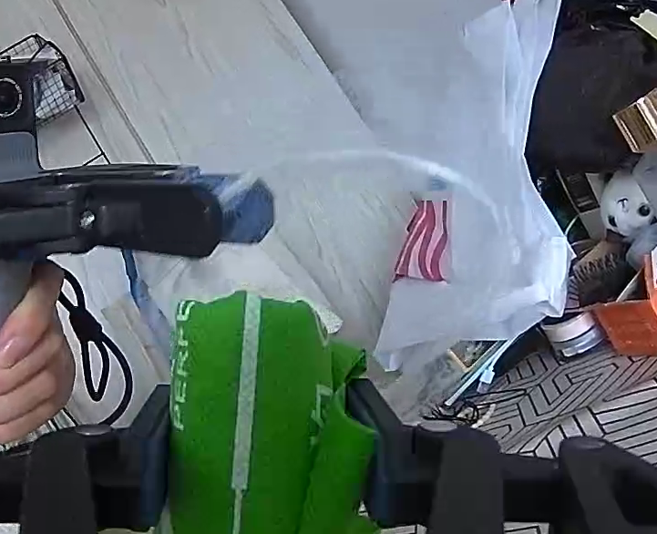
<question>hey which is further back, pixel 495,212 or pixel 174,0</question>
<answer>Comparing how far pixel 495,212 and pixel 174,0 are from the camera, the farther is pixel 174,0.</answer>
<question>What's the distance to the handle at 348,159 from the camera position in centimeters? Don't guess: give "unknown" if it isn't shown.</question>
<answer>The handle at 348,159 appears at a camera distance of 126.8 cm.</answer>
<question>From the camera, how far is pixel 251,52 in centimeters?</question>
<answer>The distance from the camera to pixel 251,52 is 123.7 cm.</answer>
